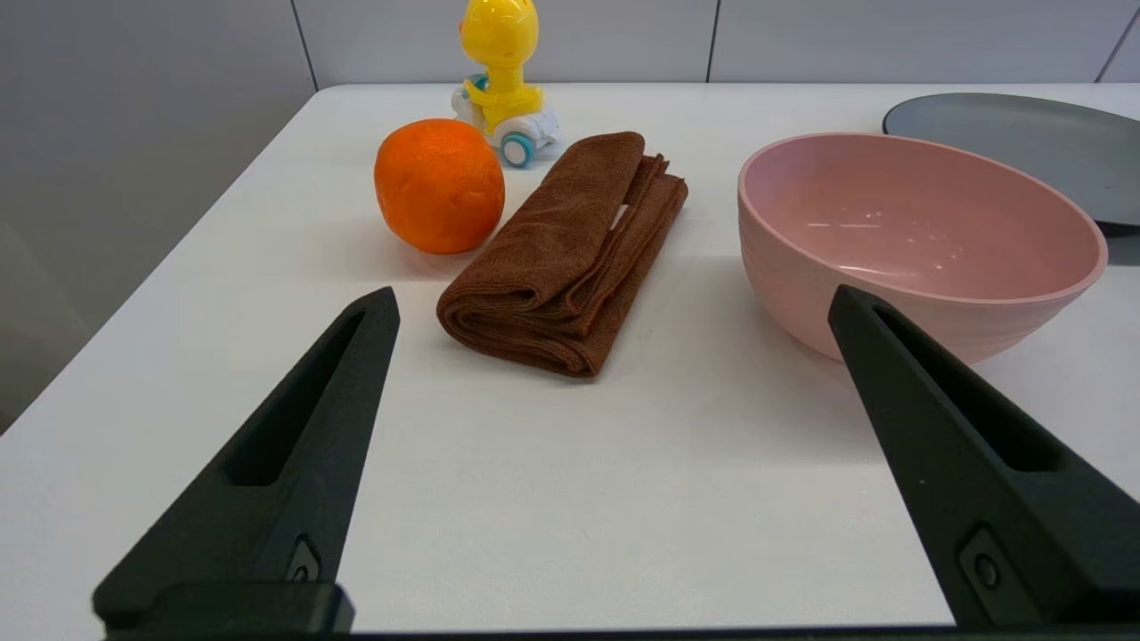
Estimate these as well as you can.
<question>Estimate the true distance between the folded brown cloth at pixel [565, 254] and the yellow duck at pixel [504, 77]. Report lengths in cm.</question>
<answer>Straight line: 19.4 cm.</answer>
